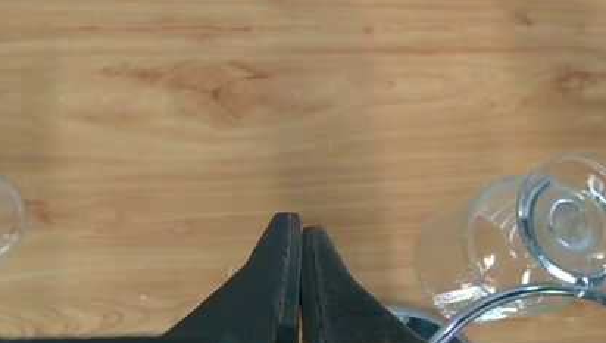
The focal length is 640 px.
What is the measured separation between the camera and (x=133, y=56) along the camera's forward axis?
50.4 cm

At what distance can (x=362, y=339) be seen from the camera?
0.271ft

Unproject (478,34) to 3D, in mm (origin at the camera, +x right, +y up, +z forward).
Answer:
(156, 121, 561)

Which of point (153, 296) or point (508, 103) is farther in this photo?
point (508, 103)

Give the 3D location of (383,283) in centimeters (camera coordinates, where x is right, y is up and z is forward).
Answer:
(6.1, -8.5, 48.6)

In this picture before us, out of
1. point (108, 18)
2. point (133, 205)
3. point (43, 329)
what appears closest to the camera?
point (43, 329)

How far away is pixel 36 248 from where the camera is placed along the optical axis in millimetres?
453

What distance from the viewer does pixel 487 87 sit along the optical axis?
0.547 metres

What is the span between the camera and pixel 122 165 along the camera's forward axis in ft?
1.570

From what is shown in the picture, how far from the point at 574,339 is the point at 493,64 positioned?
23.7 cm

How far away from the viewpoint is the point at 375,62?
53.7 centimetres

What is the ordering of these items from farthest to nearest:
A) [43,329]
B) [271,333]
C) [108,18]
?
[108,18] > [43,329] > [271,333]

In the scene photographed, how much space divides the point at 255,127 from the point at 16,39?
199 millimetres

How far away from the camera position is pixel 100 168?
47.6cm

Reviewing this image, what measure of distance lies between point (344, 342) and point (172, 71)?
1.478 ft

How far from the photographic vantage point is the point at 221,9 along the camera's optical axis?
0.528 metres

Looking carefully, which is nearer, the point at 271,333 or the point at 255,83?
the point at 271,333

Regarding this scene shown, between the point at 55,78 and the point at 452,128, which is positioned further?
the point at 452,128

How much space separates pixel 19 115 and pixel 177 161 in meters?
0.123

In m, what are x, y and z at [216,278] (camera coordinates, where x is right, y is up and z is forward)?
(-0.063, -0.078, 0.467)

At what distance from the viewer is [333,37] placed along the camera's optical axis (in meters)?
0.537

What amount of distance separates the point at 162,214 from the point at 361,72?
200 millimetres
